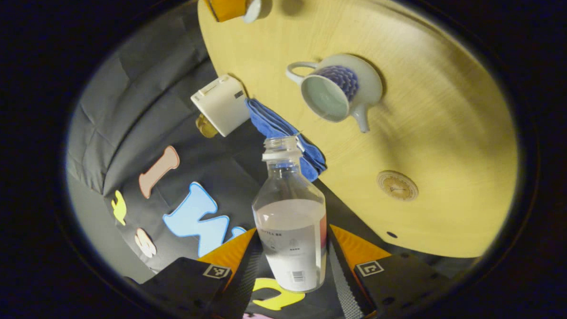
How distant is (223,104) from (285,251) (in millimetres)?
497

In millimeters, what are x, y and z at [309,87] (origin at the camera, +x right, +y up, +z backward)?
(27, 89, -146)

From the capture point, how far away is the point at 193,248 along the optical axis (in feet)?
1.518

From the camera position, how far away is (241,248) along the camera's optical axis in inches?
3.68

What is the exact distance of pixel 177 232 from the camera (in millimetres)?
479

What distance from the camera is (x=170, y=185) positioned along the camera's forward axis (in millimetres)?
540

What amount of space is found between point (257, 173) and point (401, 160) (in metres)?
0.485

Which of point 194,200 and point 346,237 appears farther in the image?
point 194,200

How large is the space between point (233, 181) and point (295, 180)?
0.497m

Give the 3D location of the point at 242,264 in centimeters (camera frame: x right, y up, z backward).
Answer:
(-2.7, -7.6, -7.3)

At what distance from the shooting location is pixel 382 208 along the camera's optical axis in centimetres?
38.4

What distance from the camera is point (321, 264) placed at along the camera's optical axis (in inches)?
4.07

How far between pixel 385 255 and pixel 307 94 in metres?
0.184

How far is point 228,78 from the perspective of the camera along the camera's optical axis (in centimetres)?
42.4

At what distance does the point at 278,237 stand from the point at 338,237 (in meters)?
0.050

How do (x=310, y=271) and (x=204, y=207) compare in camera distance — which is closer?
(x=310, y=271)

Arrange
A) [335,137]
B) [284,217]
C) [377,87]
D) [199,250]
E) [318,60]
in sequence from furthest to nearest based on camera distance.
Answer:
[199,250] → [335,137] → [318,60] → [377,87] → [284,217]

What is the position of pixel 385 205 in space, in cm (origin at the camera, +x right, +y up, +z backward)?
(30.3, -15.2, -35.6)

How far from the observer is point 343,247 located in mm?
87

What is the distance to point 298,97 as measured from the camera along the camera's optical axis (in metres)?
0.301

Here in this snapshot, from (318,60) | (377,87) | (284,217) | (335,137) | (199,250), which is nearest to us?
(284,217)

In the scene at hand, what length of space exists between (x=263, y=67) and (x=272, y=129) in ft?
0.792
